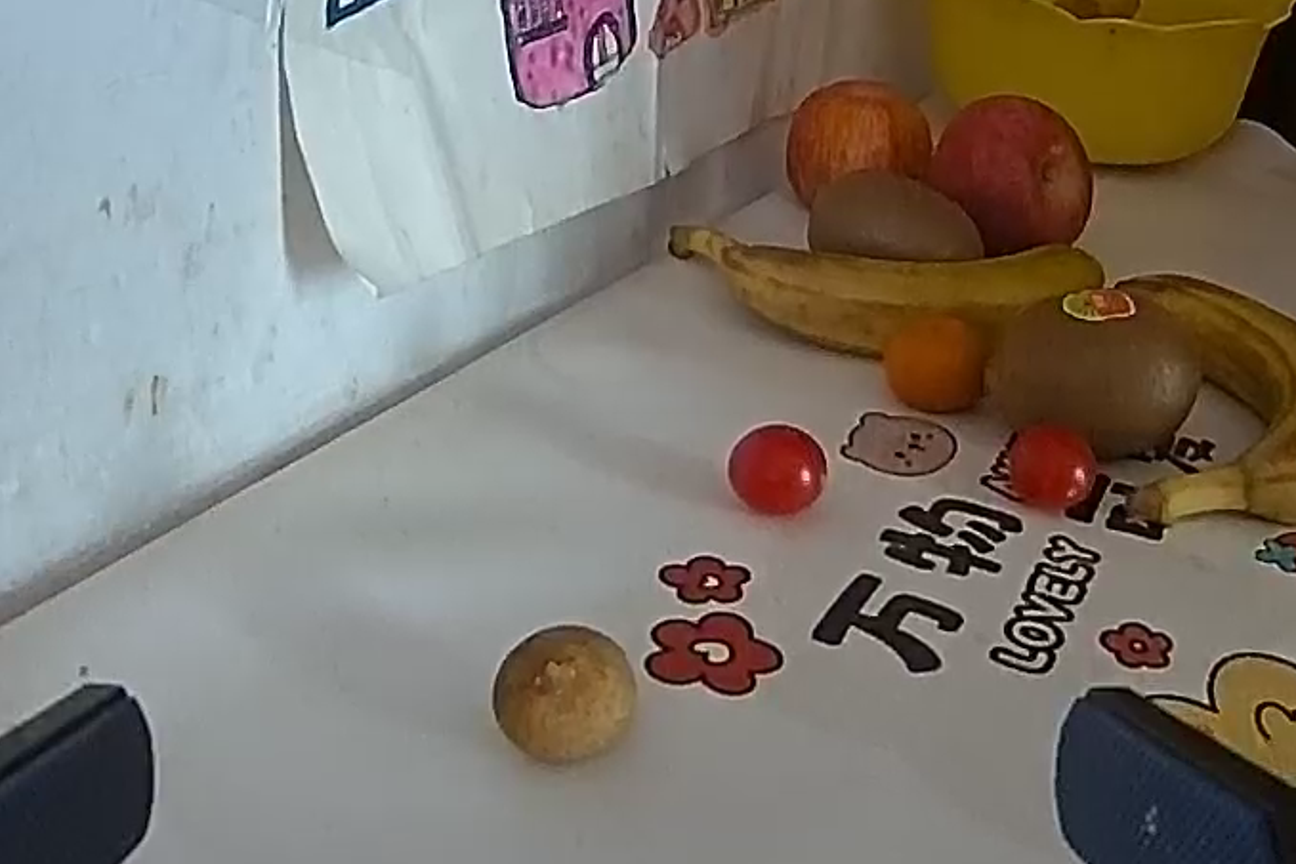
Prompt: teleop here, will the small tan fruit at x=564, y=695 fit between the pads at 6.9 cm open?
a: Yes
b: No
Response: a

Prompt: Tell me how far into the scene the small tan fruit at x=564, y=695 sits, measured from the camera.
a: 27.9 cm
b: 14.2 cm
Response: a

